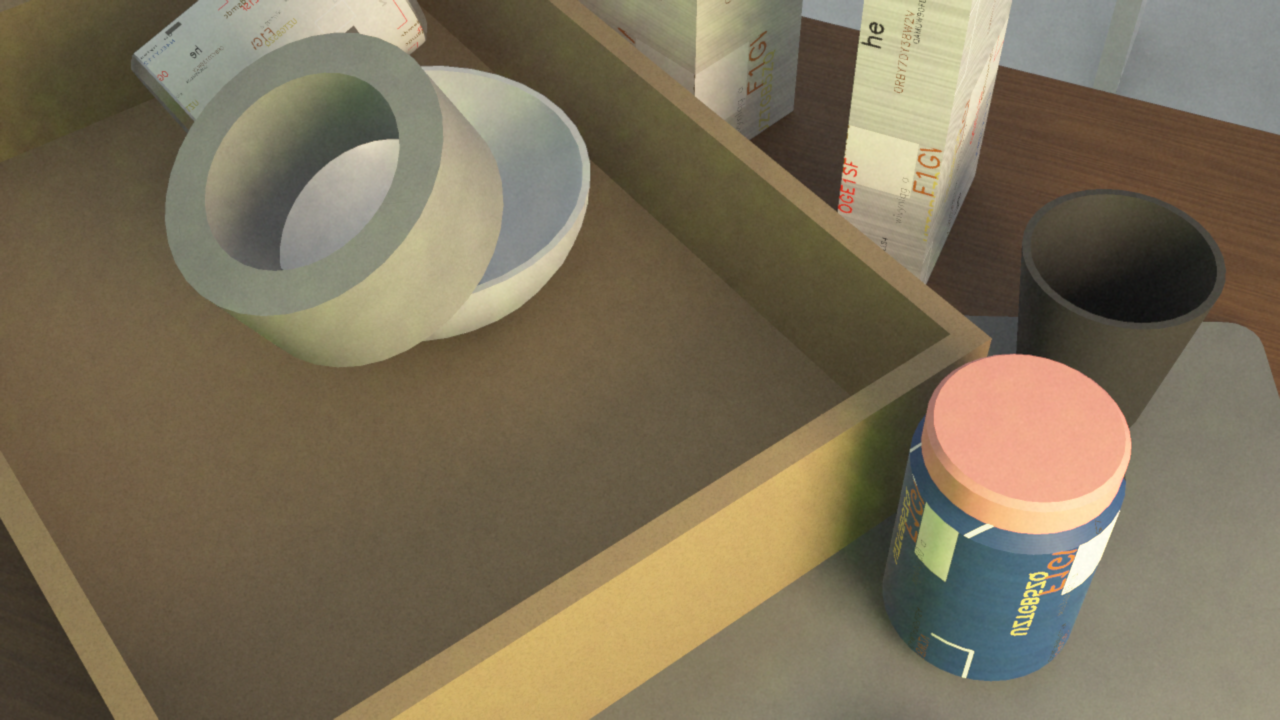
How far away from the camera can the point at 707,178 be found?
0.601 metres

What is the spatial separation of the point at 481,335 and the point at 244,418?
100mm

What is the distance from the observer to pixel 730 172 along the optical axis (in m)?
0.584

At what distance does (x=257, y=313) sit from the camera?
1.619 ft

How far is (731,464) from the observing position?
566mm

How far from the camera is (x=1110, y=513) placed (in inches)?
17.79

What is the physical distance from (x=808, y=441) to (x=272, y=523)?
205 mm

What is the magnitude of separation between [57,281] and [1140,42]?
6.041 feet

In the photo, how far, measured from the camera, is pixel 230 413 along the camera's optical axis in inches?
23.03

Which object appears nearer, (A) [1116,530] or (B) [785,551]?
(B) [785,551]

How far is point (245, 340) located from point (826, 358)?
0.236 meters

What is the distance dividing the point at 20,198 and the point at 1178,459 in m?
0.506

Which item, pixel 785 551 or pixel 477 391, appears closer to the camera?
pixel 785 551

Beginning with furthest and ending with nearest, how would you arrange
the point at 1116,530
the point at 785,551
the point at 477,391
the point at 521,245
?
the point at 521,245 → the point at 477,391 → the point at 1116,530 → the point at 785,551

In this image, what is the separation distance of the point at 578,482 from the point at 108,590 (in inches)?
6.81

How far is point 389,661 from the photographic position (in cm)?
51.2

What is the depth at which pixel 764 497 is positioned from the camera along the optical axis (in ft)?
1.569

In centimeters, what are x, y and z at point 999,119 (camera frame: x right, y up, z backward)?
(17.1, 11.4, -70.7)

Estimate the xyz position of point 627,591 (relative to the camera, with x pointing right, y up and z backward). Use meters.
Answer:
(-0.004, -0.071, -0.460)

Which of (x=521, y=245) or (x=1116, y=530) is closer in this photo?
(x=1116, y=530)

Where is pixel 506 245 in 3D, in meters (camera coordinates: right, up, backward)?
(-0.057, 0.049, -0.638)

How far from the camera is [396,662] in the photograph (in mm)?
512

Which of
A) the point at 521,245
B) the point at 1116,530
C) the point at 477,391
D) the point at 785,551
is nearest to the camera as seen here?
the point at 785,551
